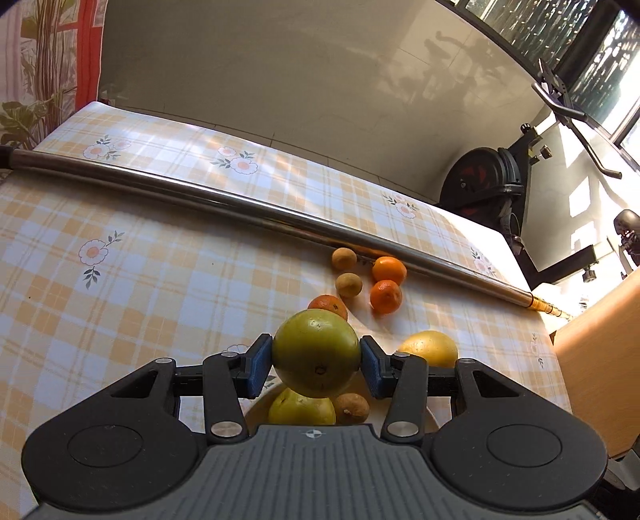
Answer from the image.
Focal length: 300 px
### how far away is the point at (x=373, y=65) from the camera in this shot
[A] 218.8 centimeters
[B] 108.3 centimeters
[B] 108.3 centimeters

### Camera-to-green fruit at pixel (x=316, y=352) range?
[A] 12.4 centimeters
[B] 8.2 centimeters
[A] 12.4 centimeters

### Judging from the image, how far is the white plate at pixel (x=256, y=412) from the yellow-green fruit at pixel (x=302, y=408)?
[A] 3.4 centimeters
[B] 1.0 centimeters
[C] 1.9 centimeters
[A] 3.4 centimeters

### Range to the small brown fruit at pixel (x=352, y=407)?
[A] 44.0 centimeters
[B] 21.2 centimeters
[B] 21.2 centimeters

### farther from camera: the yellow-green fruit at pixel (x=302, y=408) or the checked tablecloth at pixel (x=120, y=288)?
[A] the checked tablecloth
[B] the yellow-green fruit
[A] the checked tablecloth

### Judging from the image, how far is the checked tablecloth at pixel (x=120, y=288) from the green fruit at pixel (x=316, y=352)?
[A] 9.1 centimeters
[B] 19.8 centimeters
[B] 19.8 centimeters

### Check whether the distance from the camera to the white plate at pixel (x=256, y=412) exceeds 9 centimeters.
[A] Yes
[B] No
[A] Yes

### Say the depth of the point at (x=487, y=278).
[A] 40.4 centimeters
[B] 9.7 centimeters
[C] 4.7 centimeters
[D] 19.8 centimeters
[A] 40.4 centimeters

